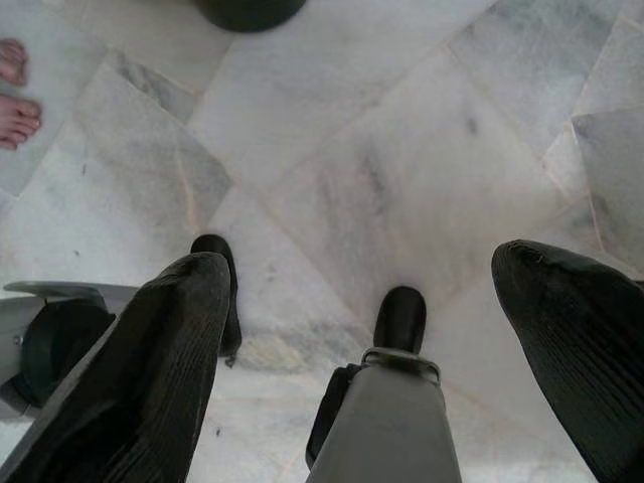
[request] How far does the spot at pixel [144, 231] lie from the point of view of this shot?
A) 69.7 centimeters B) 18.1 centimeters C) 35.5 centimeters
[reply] A)
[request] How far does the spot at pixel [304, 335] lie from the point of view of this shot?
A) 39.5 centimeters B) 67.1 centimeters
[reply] B)
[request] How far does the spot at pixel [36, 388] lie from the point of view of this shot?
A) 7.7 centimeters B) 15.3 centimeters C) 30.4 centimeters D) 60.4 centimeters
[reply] C)
